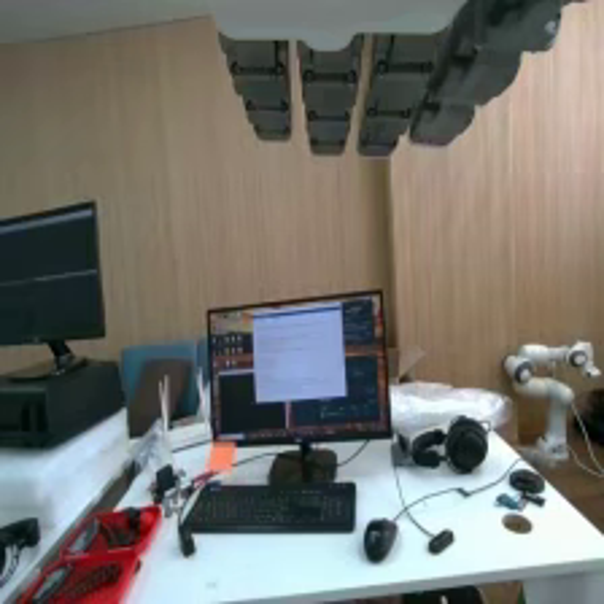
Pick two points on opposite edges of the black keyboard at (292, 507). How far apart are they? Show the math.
Real size: about 44.7 cm
Opposite edges: (187, 509), (354, 507)
Size in the image = sqrt((354 - 187)^2 + (509 - 507)^2) = 167 px
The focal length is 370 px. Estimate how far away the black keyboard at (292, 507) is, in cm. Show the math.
Distance = focal length * real size / size in the image = 370 * 44.7 / 167 = 99.0 cm
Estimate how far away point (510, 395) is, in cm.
260.2
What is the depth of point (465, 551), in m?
0.78
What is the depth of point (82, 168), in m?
2.69
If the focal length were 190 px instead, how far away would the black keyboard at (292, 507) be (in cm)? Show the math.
Distance = focal length * real size / size in the image = 190 * 44.7 / 167 = 50.9 cm
